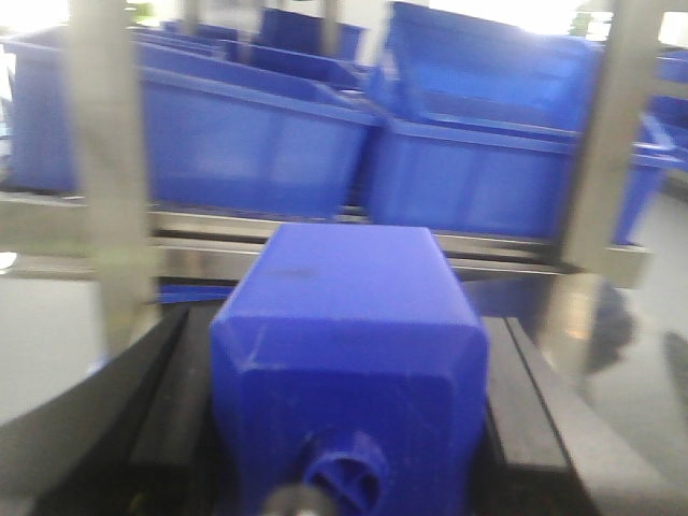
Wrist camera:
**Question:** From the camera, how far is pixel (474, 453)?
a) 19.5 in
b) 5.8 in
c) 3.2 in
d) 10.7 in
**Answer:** c

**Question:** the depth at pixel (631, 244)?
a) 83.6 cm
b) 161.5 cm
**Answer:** a

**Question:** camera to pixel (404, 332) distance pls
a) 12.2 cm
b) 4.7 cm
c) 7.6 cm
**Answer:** c

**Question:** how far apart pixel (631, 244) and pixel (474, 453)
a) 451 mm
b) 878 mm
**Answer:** b

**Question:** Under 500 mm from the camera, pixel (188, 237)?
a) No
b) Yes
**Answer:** a

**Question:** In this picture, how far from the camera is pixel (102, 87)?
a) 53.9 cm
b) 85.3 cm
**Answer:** a

